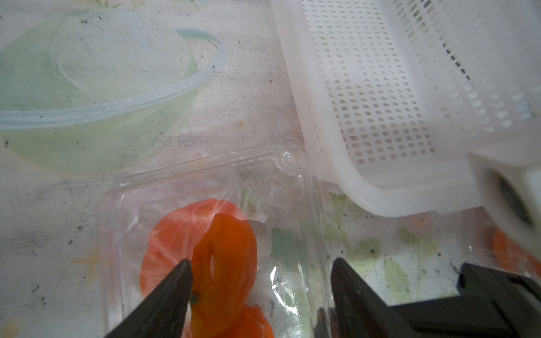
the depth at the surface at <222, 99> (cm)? 22.0
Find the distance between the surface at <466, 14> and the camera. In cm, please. 23.4
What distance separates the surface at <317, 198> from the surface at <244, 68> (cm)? 17.0
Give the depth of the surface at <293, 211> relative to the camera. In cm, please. 19.8
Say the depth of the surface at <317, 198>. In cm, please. 20.6
